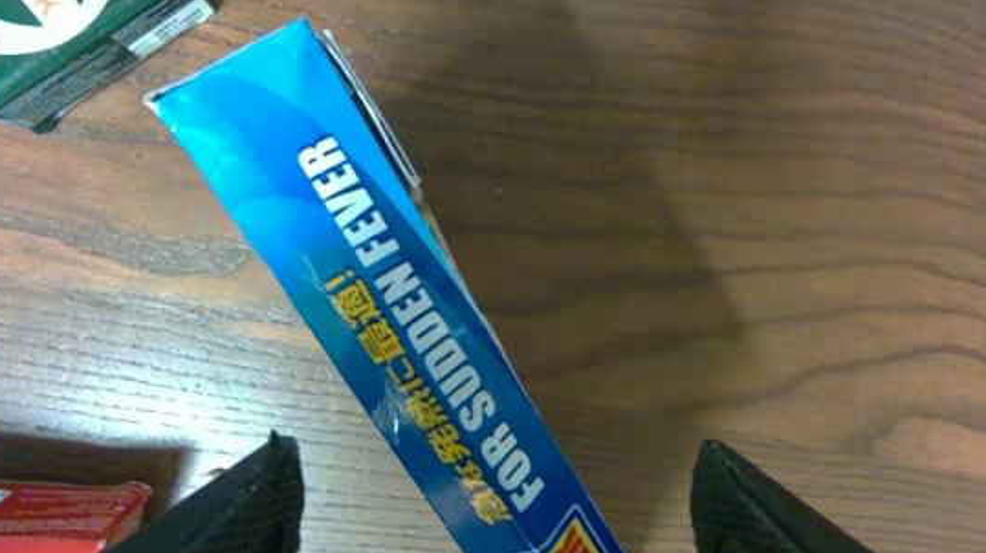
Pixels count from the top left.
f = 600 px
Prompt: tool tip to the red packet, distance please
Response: The red packet is 14 centimetres away.

